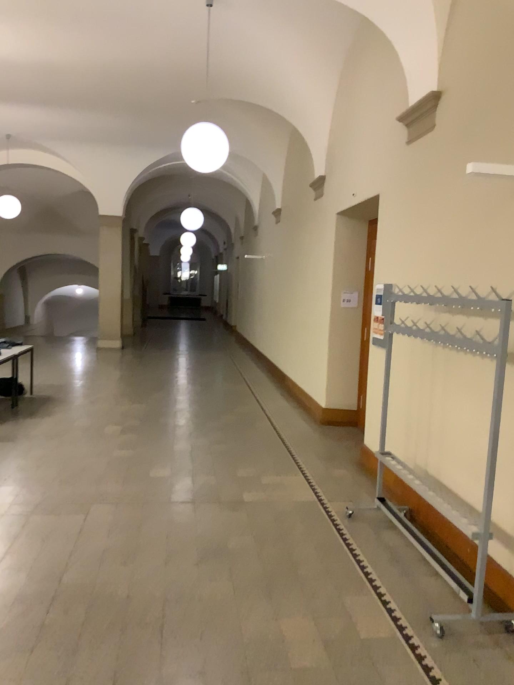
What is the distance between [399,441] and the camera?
4.49m

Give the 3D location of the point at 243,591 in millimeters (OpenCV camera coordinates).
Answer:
(-71, 1469, 3250)

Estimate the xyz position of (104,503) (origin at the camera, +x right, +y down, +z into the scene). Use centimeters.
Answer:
(-117, 130, 439)

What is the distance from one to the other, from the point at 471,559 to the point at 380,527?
1.00 meters

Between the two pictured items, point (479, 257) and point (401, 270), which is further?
point (401, 270)

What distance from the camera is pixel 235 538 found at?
3914 mm

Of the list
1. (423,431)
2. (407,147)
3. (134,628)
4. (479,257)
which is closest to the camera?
(134,628)

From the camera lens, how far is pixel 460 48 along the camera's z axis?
12.8 feet

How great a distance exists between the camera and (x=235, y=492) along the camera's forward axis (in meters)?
4.71

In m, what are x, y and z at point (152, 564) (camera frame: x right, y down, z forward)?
(-0.64, 1.42, 3.50)

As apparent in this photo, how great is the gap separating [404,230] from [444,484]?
2.14 meters

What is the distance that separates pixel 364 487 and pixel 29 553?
2751 mm

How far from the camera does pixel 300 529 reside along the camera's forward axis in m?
4.08

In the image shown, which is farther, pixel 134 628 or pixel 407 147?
pixel 407 147

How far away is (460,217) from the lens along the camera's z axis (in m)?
3.82

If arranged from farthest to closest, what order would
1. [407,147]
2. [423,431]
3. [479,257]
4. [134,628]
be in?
[407,147] → [423,431] → [479,257] → [134,628]

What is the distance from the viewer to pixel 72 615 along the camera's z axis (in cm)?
293

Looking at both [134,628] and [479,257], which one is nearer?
[134,628]

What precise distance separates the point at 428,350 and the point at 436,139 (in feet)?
5.20

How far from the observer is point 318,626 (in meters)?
2.96

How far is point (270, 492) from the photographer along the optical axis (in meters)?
4.73

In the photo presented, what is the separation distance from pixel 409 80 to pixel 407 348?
2.13 metres

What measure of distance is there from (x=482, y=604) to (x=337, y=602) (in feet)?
2.51
